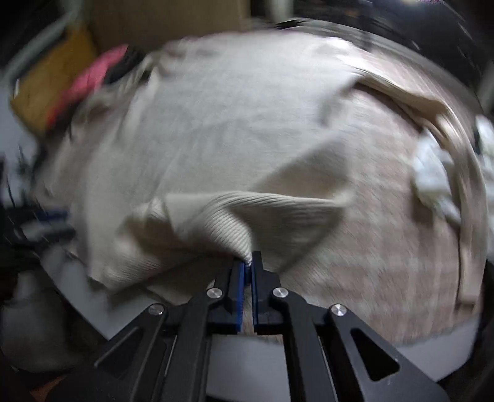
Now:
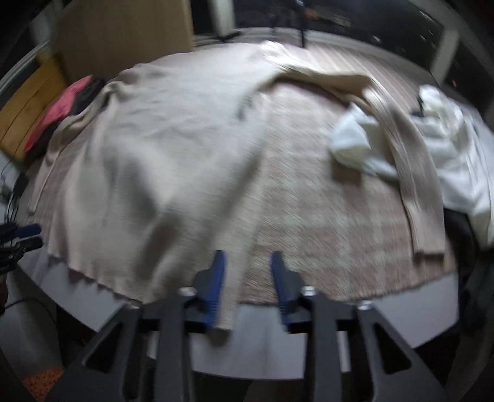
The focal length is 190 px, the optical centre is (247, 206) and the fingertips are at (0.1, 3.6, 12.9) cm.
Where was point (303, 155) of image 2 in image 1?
[388, 185]
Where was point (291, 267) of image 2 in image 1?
[366, 310]
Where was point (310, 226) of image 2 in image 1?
[389, 269]
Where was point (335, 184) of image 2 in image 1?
[413, 224]
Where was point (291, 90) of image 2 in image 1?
[368, 100]
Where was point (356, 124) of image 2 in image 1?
[438, 160]
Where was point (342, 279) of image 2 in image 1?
[403, 322]
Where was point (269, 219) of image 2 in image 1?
[354, 258]
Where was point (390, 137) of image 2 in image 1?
[460, 179]
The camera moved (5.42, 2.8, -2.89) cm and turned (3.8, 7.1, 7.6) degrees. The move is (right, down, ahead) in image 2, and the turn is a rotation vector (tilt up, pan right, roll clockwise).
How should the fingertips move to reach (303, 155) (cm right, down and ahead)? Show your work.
In image 1: (388, 185)
Lens distortion: too large to triangulate
Depth ≈ 19.1 cm
Right of the camera ≈ 6.0 cm
Down from the camera ≈ -5.4 cm
From the fingertips = (right, down, depth) − fingertips = (6.0, -5.4, 19.1) − (0.1, 3.6, 12.9) = (5.9, -9.0, 6.2) cm
Between the fingers? no
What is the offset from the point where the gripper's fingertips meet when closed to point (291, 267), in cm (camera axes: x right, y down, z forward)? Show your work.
In image 1: (366, 310)
Lens distortion: too large to triangulate
Depth ≈ 14.8 cm
Right of the camera ≈ 3.7 cm
Down from the camera ≈ 4.9 cm
From the fingertips = (right, down, depth) − fingertips = (3.7, 4.9, 14.8) − (0.1, 3.6, 12.9) = (3.6, 1.3, 1.9) cm
Between the fingers? maybe
